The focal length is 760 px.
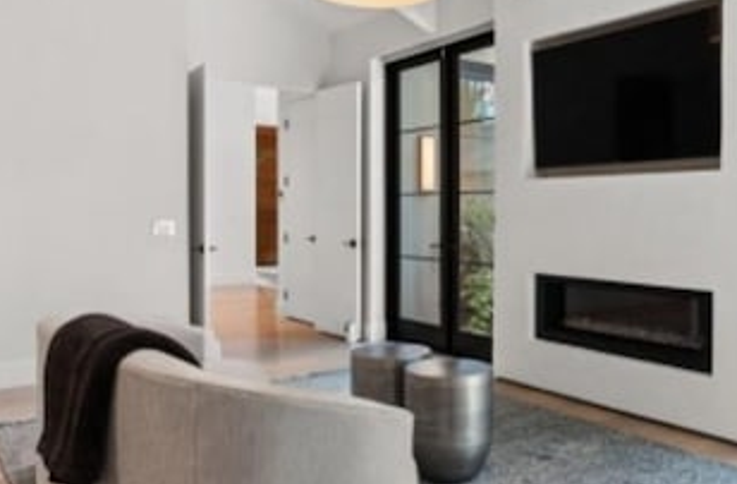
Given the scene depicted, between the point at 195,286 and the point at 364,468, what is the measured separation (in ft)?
14.3

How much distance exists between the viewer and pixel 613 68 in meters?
4.36

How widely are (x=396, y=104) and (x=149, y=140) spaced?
2.22m

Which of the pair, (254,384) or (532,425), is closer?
(254,384)

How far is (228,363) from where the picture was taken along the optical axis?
5.95 metres

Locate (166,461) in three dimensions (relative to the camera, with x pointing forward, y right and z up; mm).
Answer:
(1896, -474, -525)

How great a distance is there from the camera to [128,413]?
1.98 m

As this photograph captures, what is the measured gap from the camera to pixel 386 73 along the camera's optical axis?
6.89 metres

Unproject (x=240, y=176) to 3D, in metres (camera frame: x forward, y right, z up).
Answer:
(11.18, -1.78, 0.94)

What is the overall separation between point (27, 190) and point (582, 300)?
12.2 ft

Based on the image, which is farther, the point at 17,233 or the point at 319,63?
the point at 319,63

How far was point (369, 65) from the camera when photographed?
689cm

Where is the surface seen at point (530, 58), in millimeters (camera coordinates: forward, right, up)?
(4980, 1086, 1217)

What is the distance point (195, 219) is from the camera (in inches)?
244

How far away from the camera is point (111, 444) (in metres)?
2.04

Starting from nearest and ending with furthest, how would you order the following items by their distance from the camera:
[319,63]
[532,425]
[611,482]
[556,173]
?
[611,482] → [532,425] → [556,173] → [319,63]

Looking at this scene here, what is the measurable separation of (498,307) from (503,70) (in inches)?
64.7

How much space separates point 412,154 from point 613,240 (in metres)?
2.67

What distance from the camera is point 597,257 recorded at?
447 cm

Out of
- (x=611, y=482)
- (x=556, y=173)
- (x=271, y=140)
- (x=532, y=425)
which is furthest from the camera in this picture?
(x=271, y=140)

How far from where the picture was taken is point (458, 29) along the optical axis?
19.2 feet

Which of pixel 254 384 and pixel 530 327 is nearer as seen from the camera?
pixel 254 384

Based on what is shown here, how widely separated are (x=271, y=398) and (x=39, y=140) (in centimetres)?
413
